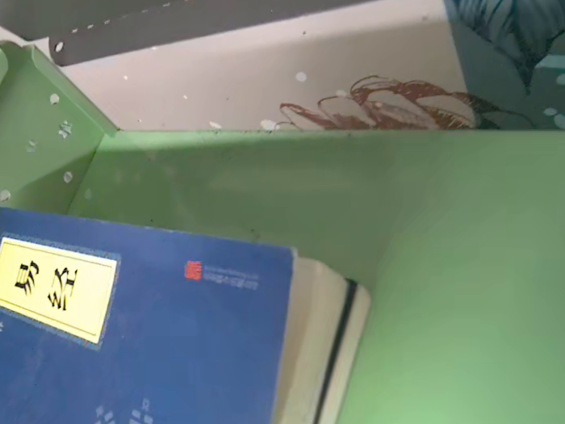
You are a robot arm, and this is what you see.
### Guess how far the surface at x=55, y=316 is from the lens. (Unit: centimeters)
approx. 21.3 centimeters

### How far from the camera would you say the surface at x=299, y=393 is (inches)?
approx. 6.3 inches

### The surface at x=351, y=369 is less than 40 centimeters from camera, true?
yes

